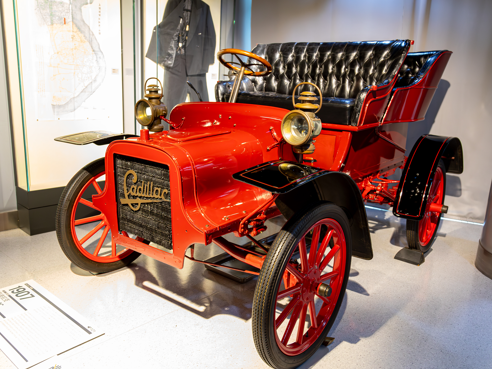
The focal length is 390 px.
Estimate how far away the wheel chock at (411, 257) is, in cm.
309.4
